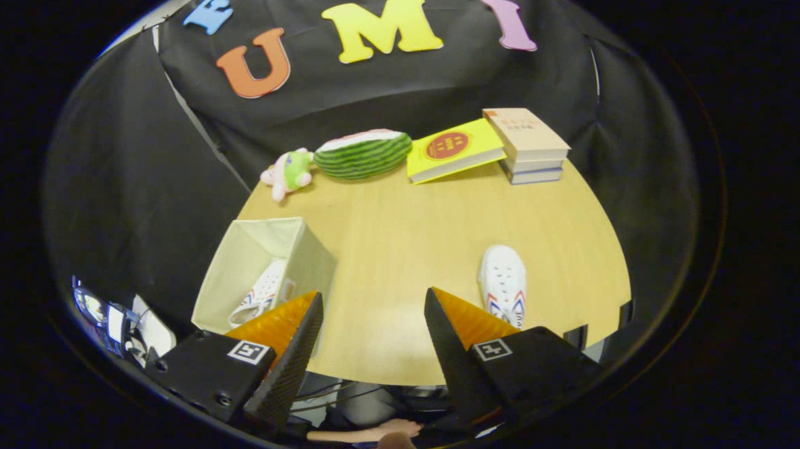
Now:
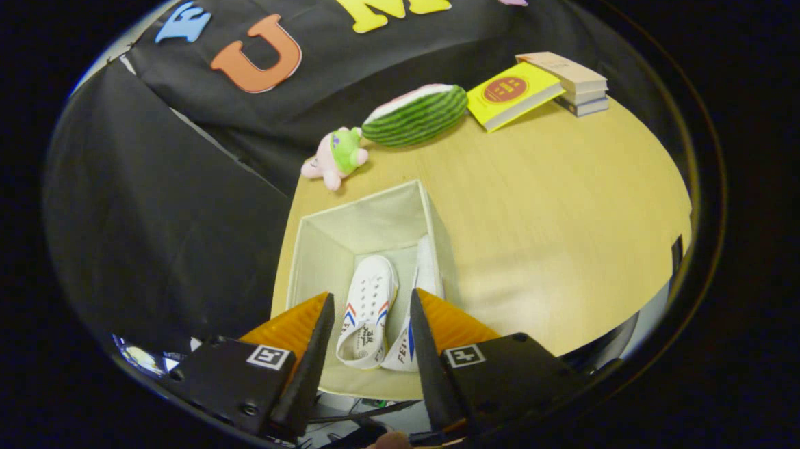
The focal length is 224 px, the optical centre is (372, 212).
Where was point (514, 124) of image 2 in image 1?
[441, 181]
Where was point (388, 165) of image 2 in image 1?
[324, 192]
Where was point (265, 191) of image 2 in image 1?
[232, 183]
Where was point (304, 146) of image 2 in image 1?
[272, 154]
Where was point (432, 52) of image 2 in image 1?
[404, 94]
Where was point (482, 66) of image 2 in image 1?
[447, 115]
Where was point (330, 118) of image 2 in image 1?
[298, 136]
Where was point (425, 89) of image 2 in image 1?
[372, 133]
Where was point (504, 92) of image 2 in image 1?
[444, 148]
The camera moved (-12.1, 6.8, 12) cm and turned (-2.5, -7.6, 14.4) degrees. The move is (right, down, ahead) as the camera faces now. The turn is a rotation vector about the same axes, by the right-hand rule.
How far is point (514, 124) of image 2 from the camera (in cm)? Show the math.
In image 1: (441, 181)
Lens distortion: too large to triangulate
Depth ≈ 43.8 cm
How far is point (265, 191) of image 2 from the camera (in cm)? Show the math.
In image 1: (232, 183)
Lens distortion: too large to triangulate
Depth ≈ 98.5 cm
